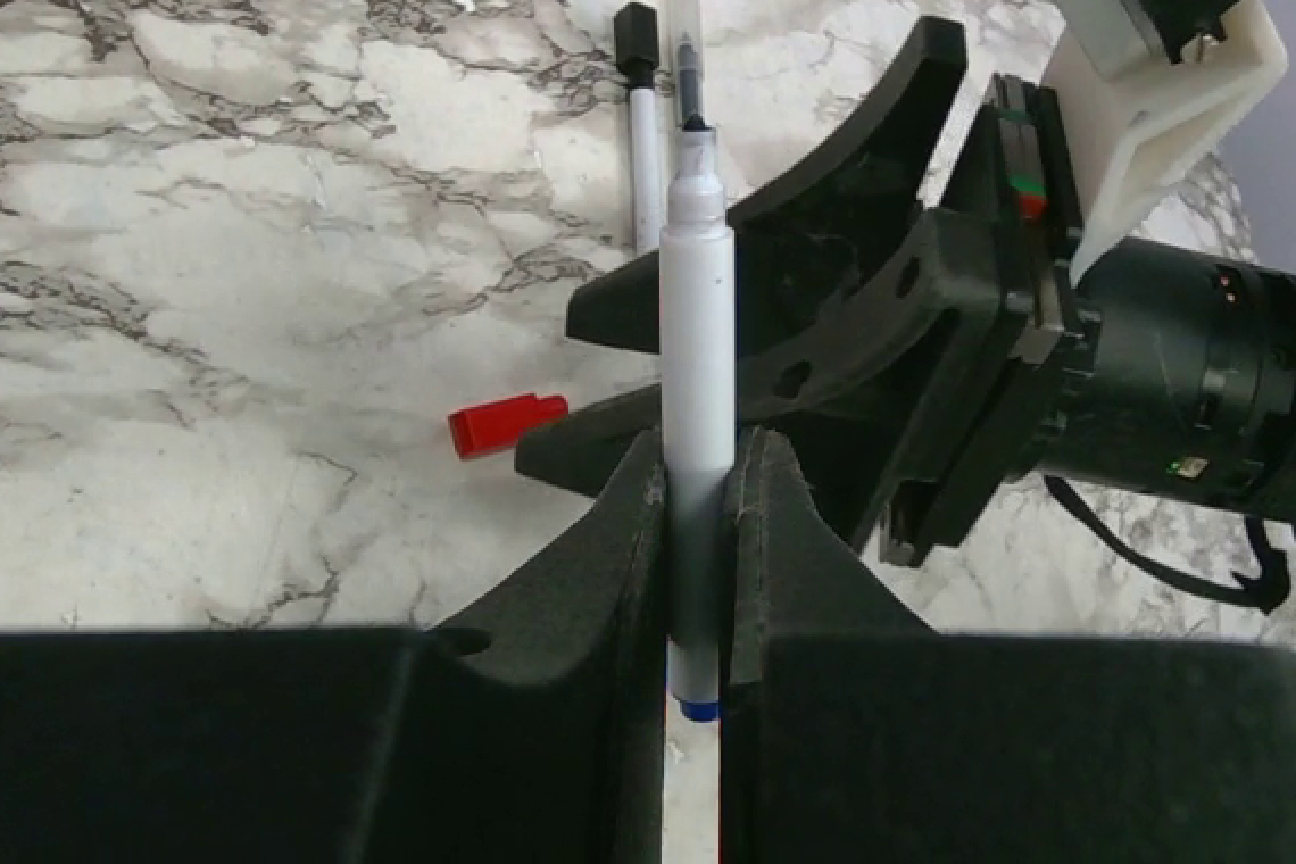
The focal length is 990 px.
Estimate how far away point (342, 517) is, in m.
0.254
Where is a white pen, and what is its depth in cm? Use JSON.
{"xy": [699, 248], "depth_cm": 11.2}
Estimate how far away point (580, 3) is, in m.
0.355
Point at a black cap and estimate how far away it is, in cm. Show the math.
Location: (640, 57)
Opposite edges: (636, 3), (636, 87)
Apparent size = 87 − 3 = 84 px
Real size ≈ 3.0 cm
Depth = focal length × real size ÷ apparent size = 990 × 3.0 ÷ 84 = 35.4 cm
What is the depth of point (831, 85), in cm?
44.2
